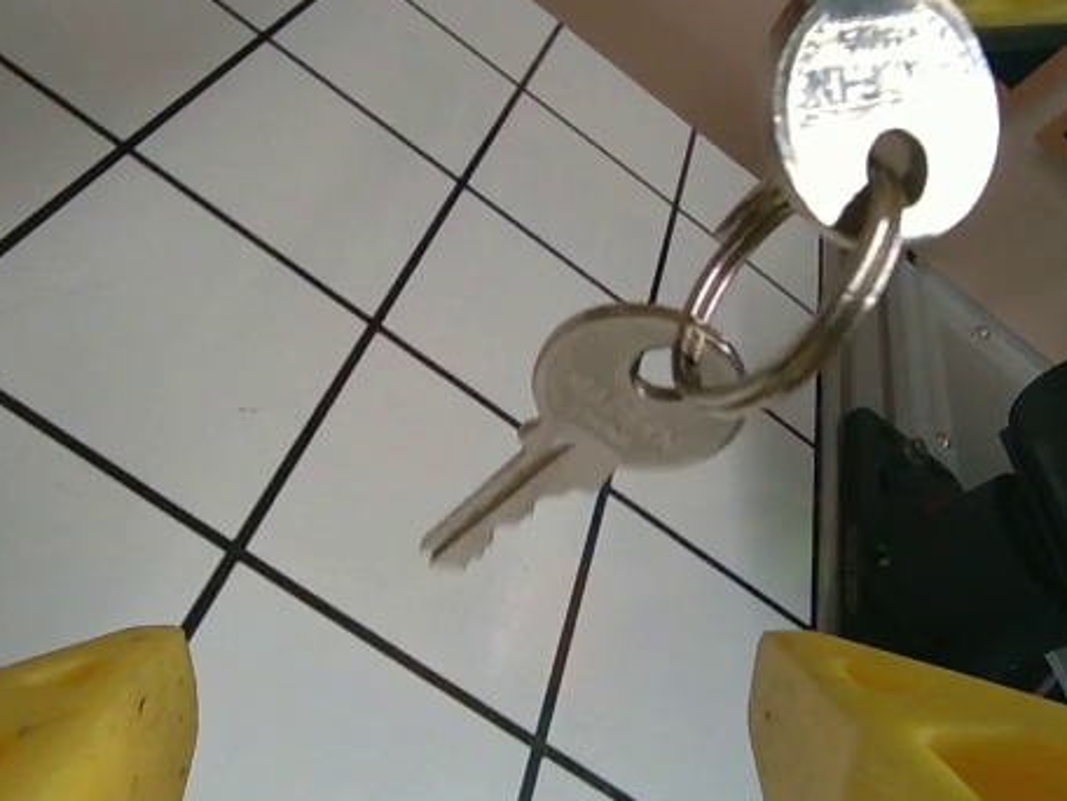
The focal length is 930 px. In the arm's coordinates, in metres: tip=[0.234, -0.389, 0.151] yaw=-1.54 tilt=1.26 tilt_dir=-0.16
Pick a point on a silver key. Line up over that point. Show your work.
Silver key: pixel (876, 87)
Going straight down, the gripper lands: below the picture
Error right in the picture ≈ -0.010 m
Error up in the picture ≈ 0.011 m
Picture right, in the arm's axes = (cos(yaw), sin(yaw)) = (cos(-1.54), sin(-1.54)) = (0.031, -1.000)
Picture up, in the arm's axes = (-sin(yaw), cos(yaw)) = (1.000, 0.031)
Move = error right * picture right + error up * picture up = -0.010 * (0.031, -1.000) + 0.011 * (1.000, 0.031) = (0.011, 0.010) m
Goal = tip + move = (0.234, -0.389) + (0.011, 0.010) = (0.245, -0.379) m
Length of the move = sqrt(0.011^2 + 0.010^2) = 0.015 m
Lined up to begin with (within 0.02 m)? 0.015 < 0.02, so yes
